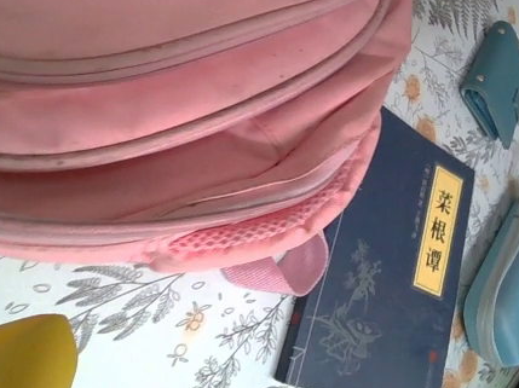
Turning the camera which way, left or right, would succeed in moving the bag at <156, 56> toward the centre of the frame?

Left.

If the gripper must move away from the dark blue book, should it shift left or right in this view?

Left.

